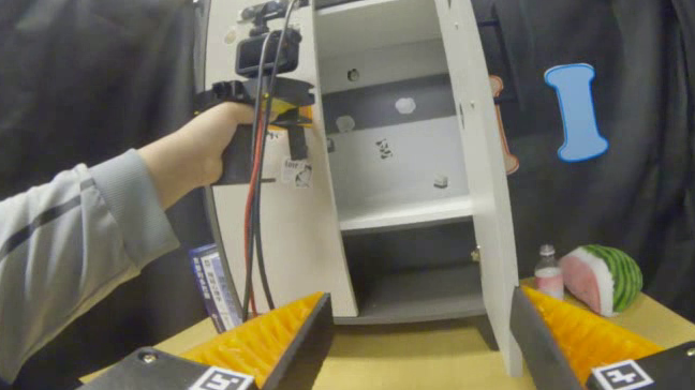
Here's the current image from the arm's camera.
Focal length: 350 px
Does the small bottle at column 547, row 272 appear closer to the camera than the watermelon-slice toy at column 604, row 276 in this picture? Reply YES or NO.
NO
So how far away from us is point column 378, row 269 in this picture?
~90.4 centimetres
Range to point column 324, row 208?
~55.7 centimetres
